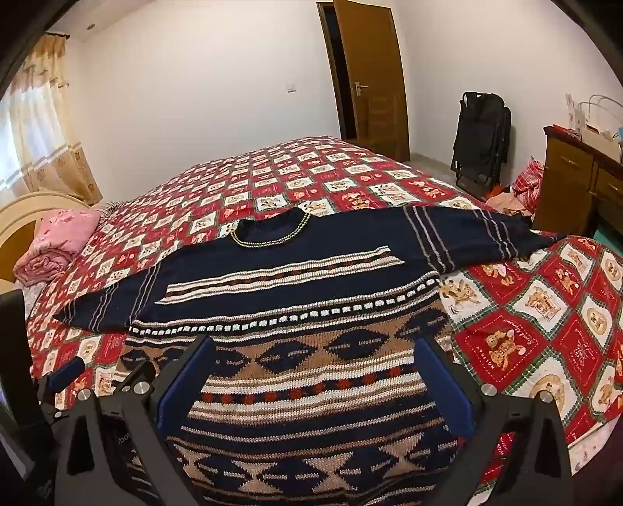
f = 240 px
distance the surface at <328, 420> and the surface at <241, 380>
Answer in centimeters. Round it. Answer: About 10 centimeters.
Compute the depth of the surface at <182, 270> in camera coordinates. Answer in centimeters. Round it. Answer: About 41 centimeters.
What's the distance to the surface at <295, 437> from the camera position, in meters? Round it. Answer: About 0.19 meters.
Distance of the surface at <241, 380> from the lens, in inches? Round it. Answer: About 9 inches.
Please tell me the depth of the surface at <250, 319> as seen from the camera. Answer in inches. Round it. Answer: About 12 inches.
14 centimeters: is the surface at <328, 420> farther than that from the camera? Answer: Yes.
